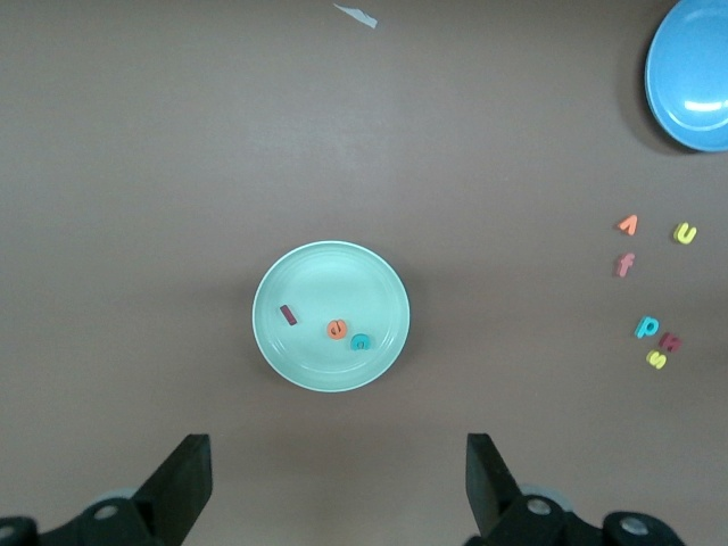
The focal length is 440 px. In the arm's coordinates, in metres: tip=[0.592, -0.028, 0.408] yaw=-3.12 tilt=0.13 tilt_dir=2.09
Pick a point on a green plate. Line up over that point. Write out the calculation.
Green plate: at (327, 281)
Going straight down, the gripper lands at: (338, 262)
Error right in the picture ≈ -0.016 m
Error up in the picture ≈ -0.025 m
Picture right, in the arm's axes = (cos(yaw), sin(yaw)) = (cos(-3.12), sin(-3.12)) = (-1.000, -0.022)
Picture up, in the arm's axes = (-sin(yaw), cos(yaw)) = (0.022, -1.000)
Move = error right · picture right + error up · picture up = -0.016 · (-1.000, -0.022) + (-0.025) · (0.022, -1.000) = (0.015, 0.025) m
New position = tip + move = (0.592, -0.028) + (0.015, 0.025) = (0.607, -0.003) m
Length of the move = √(0.015² + 0.025²) = 0.029 m
Lined up before moving (within 0.02 m)? 0.029 ≥ 0.02, so no
